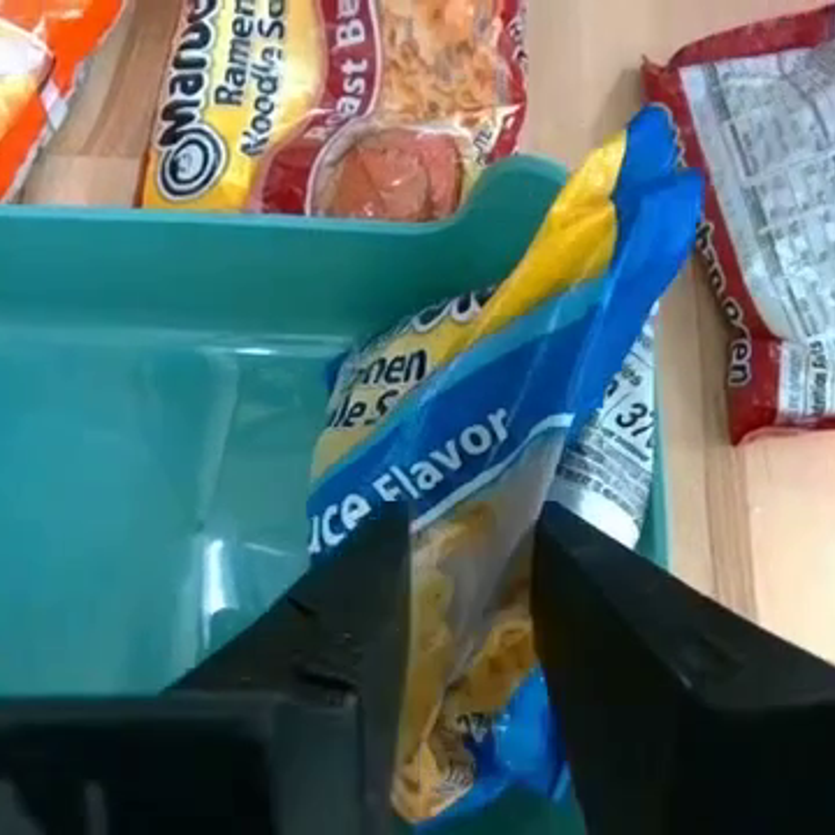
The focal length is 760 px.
Operator: For someone being photographed and looking back at this camera, is the green tray @ (24, 441) on their left or right?
(A) left
(B) right
Robot: B
Operator: Suppose the planner mirrors the frame horizontally. Which side, left or right, holds the green tray @ (24, 441)?
(A) left
(B) right
Robot: B
